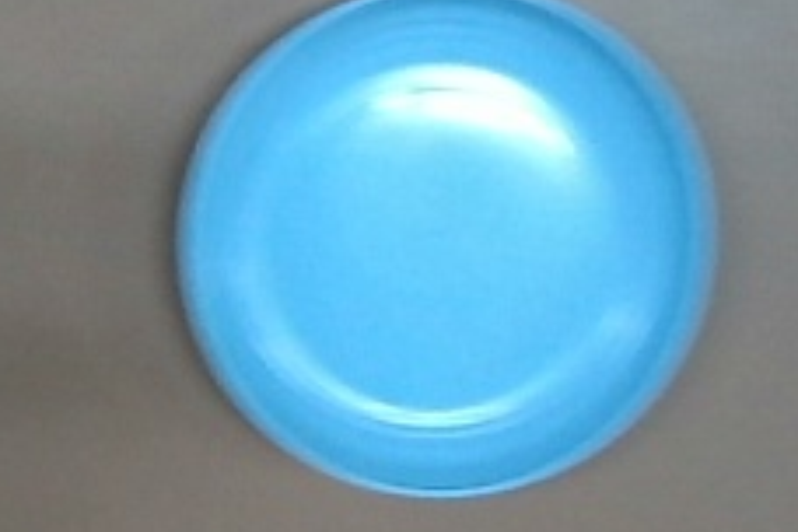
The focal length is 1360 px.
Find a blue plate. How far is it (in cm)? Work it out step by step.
Location: (449, 208)
Edges: (180, 239), (712, 239)
Size in the image = 712 − 180 = 532 px
Physical size ≈ 20.1 cm
Depth = focal length × physical size ÷ size in the image = 1360 × 20.1 ÷ 532 = 51.4 cm
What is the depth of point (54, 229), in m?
0.533
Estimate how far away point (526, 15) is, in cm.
50.3
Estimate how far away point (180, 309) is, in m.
0.538
